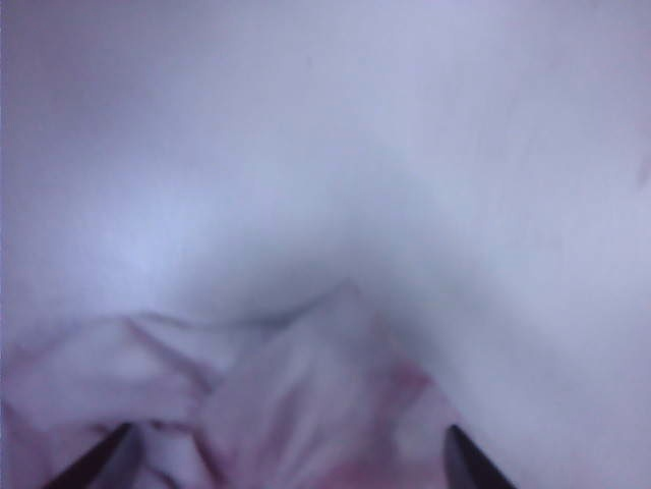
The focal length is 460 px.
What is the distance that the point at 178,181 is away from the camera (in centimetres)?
11.5

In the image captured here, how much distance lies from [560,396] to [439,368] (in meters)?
0.035

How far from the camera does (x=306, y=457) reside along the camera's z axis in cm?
11.5

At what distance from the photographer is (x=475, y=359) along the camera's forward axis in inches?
4.84

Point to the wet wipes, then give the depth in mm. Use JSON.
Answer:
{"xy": [275, 402], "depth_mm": 114}

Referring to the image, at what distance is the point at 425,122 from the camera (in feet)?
0.405

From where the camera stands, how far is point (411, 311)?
121mm

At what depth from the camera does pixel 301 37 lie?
4.72 inches

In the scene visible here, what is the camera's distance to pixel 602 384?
0.127 meters

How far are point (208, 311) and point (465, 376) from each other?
0.069 meters

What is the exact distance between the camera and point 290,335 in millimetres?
116

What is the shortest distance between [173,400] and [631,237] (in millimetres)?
130

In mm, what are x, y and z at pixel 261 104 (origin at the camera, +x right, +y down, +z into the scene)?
(-18, -36, 118)

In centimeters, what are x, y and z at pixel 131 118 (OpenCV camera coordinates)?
(-5.0, -3.1, 11.4)

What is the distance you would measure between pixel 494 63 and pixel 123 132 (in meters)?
0.099
